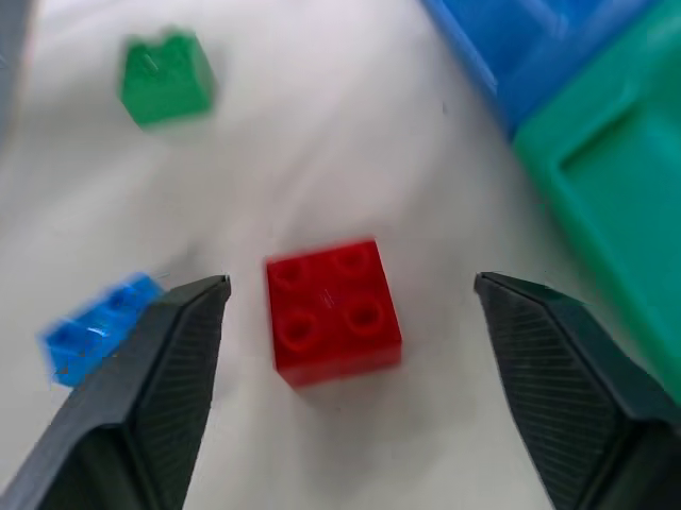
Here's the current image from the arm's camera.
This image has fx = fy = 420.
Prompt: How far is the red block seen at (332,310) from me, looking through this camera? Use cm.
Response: It's roughly 10.9 cm from the lens.

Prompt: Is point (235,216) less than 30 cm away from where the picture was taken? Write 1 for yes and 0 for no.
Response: 1

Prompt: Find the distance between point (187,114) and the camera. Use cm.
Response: It's about 18.1 cm away.

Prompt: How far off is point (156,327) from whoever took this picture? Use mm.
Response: Its depth is about 69 mm.

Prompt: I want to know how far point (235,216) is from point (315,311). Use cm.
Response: Best guess: 6.5 cm.

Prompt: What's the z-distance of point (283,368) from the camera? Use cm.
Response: Somewhere near 10.4 cm.

